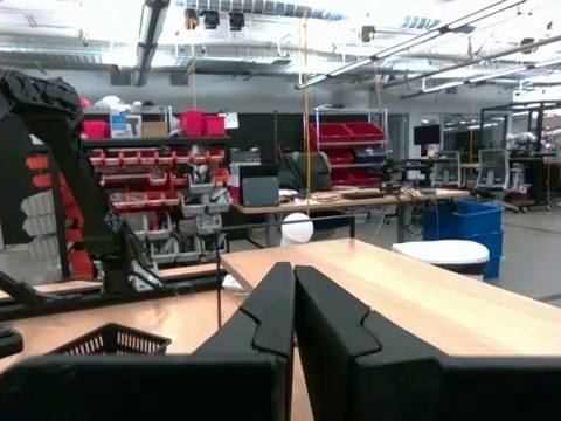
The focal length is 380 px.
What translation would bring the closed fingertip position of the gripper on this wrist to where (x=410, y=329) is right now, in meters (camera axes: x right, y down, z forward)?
(0.085, 0.061, 0.150)

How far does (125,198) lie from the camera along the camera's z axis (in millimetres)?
2201

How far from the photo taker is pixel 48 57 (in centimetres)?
417.1

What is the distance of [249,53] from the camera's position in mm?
4712

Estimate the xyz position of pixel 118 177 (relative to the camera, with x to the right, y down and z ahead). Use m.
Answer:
(-0.974, -0.200, 2.195)

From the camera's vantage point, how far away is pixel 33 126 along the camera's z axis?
52.4 cm

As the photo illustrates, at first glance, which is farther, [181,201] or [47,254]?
[47,254]

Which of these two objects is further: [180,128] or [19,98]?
[180,128]

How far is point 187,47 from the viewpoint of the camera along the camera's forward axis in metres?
4.560

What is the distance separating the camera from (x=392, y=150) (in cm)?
541.3

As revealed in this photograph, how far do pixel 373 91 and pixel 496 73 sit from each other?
159.5 centimetres

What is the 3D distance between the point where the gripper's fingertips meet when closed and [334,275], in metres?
0.275

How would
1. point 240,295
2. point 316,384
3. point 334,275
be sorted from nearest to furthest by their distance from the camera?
1. point 316,384
2. point 334,275
3. point 240,295

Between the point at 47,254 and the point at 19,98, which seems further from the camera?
the point at 47,254

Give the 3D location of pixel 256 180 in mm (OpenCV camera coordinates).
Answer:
(-158, -189, 2397)

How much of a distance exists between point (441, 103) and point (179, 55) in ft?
11.798

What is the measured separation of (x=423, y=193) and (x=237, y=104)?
2892 mm

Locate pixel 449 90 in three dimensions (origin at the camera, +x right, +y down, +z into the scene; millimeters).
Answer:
(2326, -1661, 5388)

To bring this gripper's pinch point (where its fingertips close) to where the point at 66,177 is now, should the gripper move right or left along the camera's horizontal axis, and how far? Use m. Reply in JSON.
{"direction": "left", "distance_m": 0.349}

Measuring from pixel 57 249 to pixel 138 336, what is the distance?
248.1 cm

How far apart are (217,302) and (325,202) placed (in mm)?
1959

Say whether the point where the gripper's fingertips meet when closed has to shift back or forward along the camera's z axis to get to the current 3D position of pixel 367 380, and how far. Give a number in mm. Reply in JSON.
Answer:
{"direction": "back", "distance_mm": 57}

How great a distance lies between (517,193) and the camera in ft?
17.287

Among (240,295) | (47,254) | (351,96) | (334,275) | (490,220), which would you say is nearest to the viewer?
(334,275)

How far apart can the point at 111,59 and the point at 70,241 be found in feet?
8.859

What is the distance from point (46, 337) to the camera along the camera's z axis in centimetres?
56.1

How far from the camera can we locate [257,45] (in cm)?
466.8
